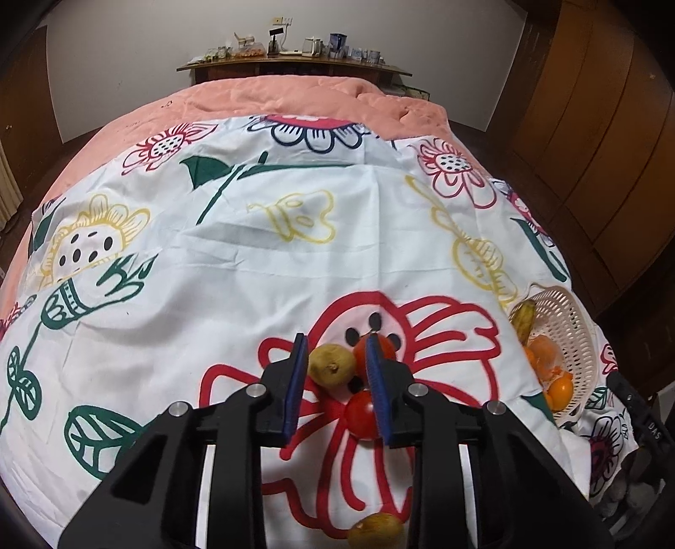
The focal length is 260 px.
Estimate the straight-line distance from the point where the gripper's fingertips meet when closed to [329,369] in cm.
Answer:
1.7

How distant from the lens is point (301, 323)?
0.542ft

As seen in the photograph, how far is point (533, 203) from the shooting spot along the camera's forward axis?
61.52 inches

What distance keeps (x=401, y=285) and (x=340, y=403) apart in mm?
95

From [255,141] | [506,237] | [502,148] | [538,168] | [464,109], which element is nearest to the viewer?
[255,141]

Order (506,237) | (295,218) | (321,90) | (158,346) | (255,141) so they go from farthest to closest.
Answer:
(321,90)
(506,237)
(255,141)
(295,218)
(158,346)

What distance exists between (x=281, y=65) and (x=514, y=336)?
2.43m

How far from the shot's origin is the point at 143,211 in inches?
12.32

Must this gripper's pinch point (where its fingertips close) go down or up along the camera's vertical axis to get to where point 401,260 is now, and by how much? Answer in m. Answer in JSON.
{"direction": "up", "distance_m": 0.048}

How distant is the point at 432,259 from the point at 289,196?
0.440 feet

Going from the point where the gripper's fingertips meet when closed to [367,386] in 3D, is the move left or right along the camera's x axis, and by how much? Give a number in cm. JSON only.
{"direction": "right", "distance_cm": 2.1}

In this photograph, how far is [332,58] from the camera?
5.426ft

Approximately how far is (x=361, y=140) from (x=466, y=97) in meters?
3.07

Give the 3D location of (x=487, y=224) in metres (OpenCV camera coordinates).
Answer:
(0.252, -0.086, 0.372)

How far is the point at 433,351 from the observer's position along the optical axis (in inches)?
6.33

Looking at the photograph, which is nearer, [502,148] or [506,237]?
[506,237]

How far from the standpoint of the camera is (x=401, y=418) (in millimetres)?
71

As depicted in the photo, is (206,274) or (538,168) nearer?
(206,274)

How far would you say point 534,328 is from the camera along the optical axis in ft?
0.97

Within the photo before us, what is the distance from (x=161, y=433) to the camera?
0.173 ft

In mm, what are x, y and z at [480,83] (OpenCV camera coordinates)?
(1701, -2260, 2038)

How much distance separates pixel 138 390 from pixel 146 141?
1.731ft

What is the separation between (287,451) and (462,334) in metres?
0.14

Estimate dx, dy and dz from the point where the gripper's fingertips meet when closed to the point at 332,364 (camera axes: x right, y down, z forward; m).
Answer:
(-0.001, 0.013, 0.006)

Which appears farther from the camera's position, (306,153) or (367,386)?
(306,153)

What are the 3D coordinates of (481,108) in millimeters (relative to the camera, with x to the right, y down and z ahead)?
(1809, -2077, 2330)

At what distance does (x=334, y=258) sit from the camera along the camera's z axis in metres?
0.20
